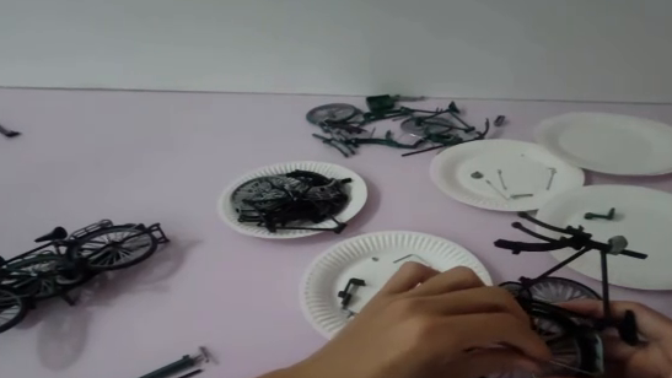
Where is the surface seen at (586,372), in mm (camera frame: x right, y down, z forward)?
(141, 131, 181)

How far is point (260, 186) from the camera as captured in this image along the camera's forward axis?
1.418ft

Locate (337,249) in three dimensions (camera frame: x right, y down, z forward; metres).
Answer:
(0.001, 0.069, 0.334)

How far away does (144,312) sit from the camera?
0.309 m

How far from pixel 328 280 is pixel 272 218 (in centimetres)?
11.0

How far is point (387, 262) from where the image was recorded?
0.326 meters

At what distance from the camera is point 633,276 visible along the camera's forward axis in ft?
0.917

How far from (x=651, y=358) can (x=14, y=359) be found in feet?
1.460

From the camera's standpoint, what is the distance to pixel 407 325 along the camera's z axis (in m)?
0.158

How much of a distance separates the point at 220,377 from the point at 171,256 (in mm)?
174

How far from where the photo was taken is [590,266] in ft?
0.965

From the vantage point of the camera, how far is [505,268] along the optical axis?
0.998 feet

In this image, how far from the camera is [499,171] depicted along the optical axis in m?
0.429

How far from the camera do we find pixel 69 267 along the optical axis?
1.061 feet

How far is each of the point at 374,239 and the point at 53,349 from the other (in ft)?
0.930

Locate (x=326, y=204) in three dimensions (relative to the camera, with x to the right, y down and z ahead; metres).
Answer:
(-0.009, 0.021, 0.392)

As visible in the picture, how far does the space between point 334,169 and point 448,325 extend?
31.7 centimetres
